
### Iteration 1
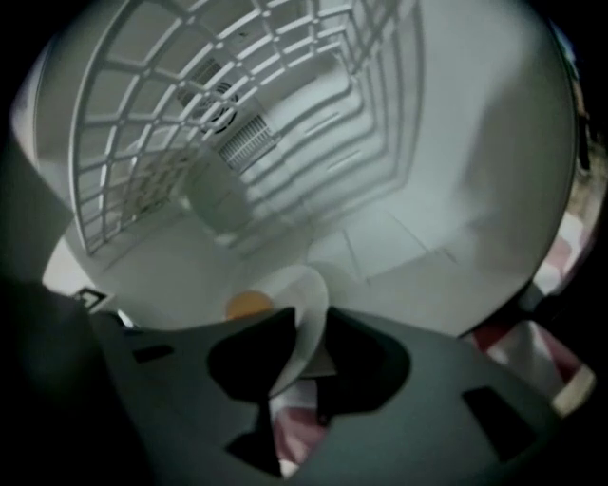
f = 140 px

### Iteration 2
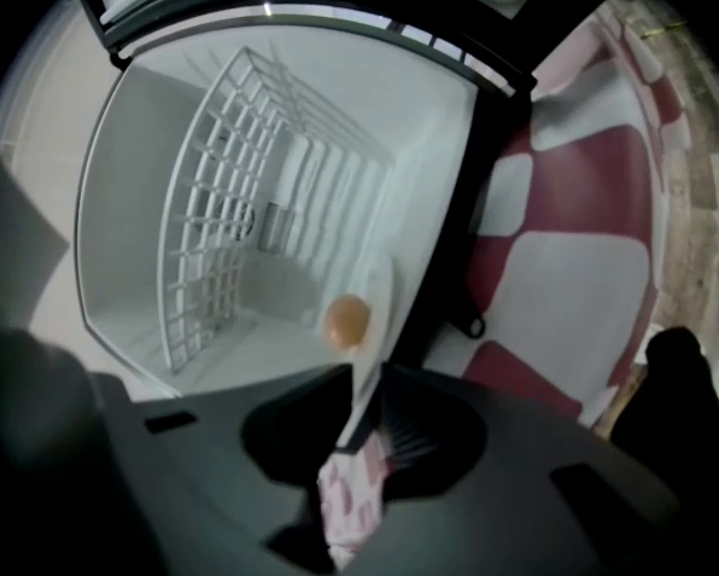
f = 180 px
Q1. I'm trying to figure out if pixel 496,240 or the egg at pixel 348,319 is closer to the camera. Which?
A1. Pixel 496,240

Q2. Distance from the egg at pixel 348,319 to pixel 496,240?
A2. ~13.5 centimetres

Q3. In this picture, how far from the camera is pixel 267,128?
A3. ~18.2 centimetres

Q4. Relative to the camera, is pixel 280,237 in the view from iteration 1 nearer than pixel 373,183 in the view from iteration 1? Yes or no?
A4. No

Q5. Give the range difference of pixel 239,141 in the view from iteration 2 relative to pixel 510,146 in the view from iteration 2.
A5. ~14.2 centimetres

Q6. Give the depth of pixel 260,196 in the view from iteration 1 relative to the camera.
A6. ~22.1 centimetres

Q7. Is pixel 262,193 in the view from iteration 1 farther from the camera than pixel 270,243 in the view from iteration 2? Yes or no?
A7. No

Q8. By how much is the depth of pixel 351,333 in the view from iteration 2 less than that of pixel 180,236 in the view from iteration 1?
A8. 3.7 centimetres

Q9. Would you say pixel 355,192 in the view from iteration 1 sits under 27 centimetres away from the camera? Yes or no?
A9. Yes

